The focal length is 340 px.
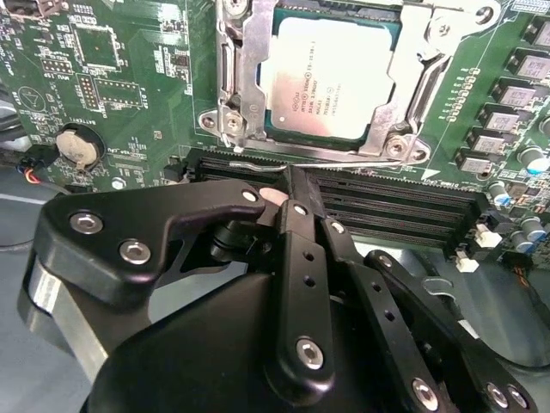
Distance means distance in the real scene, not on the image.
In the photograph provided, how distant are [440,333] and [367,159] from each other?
0.279ft

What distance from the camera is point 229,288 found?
7.9 centimetres

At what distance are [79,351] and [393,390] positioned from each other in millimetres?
61

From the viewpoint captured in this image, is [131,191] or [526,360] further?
[526,360]

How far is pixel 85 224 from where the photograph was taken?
70mm

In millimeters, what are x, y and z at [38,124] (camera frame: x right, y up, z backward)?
(-118, 40, -169)

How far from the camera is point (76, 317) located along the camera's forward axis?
0.212 feet

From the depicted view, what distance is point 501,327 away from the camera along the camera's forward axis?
0.167m

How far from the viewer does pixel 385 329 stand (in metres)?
0.078

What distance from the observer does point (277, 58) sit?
0.124m

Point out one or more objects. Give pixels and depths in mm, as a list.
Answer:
- metal bracket (236, 77): 133 mm

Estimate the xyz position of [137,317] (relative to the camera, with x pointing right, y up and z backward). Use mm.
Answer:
(-28, -23, -68)

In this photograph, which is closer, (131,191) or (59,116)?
(131,191)

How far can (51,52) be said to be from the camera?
0.142 m

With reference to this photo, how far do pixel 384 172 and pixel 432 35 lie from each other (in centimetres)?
6.3

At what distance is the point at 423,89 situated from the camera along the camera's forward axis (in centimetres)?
12.5

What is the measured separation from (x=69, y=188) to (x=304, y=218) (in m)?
0.153

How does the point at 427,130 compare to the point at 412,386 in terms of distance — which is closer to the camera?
the point at 412,386
